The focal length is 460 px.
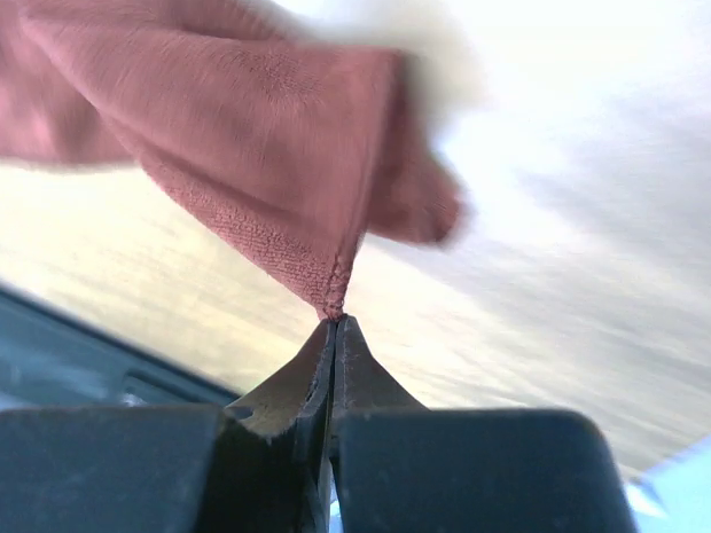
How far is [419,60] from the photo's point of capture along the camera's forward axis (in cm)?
18.9

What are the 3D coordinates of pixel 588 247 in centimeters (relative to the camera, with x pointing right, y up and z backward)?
(11.6, 1.0, -22.4)

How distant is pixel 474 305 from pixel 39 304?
299 mm

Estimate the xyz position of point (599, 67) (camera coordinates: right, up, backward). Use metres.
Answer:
(0.097, 0.079, -0.179)

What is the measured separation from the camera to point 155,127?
204mm

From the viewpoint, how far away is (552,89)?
0.187 meters

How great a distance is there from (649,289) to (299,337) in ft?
0.660

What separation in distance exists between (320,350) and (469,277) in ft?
0.504

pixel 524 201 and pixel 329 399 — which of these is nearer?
pixel 329 399

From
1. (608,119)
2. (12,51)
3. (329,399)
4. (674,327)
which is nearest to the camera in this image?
(329,399)

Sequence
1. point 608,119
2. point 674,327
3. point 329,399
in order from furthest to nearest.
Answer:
point 674,327 > point 608,119 > point 329,399

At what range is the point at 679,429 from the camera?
285mm

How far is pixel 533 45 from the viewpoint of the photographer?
178 millimetres

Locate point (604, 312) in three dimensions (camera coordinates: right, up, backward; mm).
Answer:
(135, -25, -244)

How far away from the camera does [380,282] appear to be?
258mm

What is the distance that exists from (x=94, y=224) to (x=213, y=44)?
0.466 feet

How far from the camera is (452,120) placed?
0.201m

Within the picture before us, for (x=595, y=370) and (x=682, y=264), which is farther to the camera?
(x=595, y=370)

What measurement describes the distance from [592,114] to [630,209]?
0.168ft

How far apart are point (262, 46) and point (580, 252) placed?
179 millimetres

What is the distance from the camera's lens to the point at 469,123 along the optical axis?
7.87 inches

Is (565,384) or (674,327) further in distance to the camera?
(565,384)

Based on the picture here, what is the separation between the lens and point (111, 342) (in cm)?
33.2
